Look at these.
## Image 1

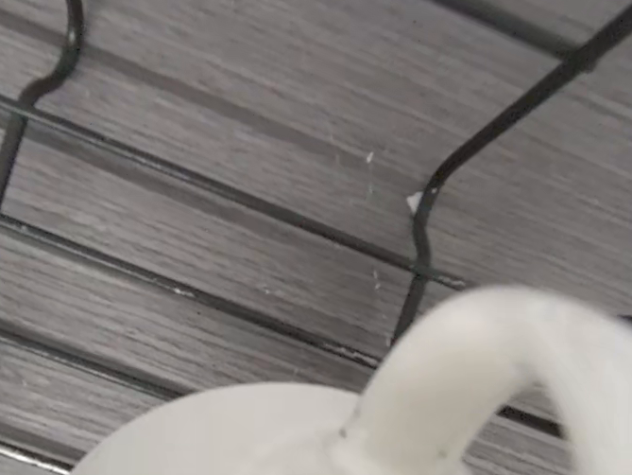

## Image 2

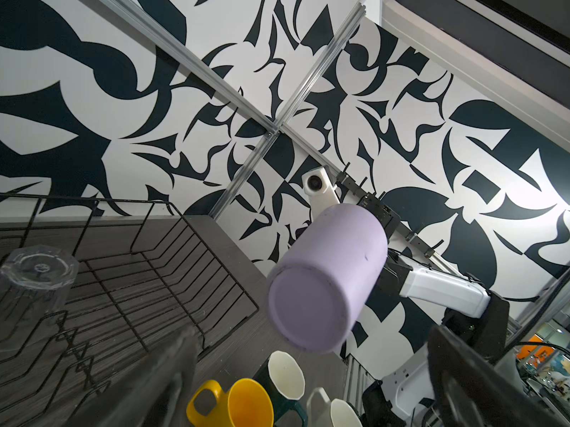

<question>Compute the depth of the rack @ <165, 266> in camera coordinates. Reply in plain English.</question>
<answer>Maybe 0.628 m.</answer>
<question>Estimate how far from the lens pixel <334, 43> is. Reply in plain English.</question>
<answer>It's roughly 0.851 m from the lens.</answer>
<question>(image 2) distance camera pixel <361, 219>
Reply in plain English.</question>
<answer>About 0.208 m.</answer>
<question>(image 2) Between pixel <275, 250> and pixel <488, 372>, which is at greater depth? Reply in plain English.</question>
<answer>Pixel <275, 250> is more distant.</answer>
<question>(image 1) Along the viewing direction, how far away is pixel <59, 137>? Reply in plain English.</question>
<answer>I'd say 0.177 m.</answer>
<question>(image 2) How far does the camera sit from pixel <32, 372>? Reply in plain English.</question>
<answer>Pixel <32, 372> sits about 0.342 m away.</answer>
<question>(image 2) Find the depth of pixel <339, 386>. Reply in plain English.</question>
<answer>The depth is 0.686 m.</answer>
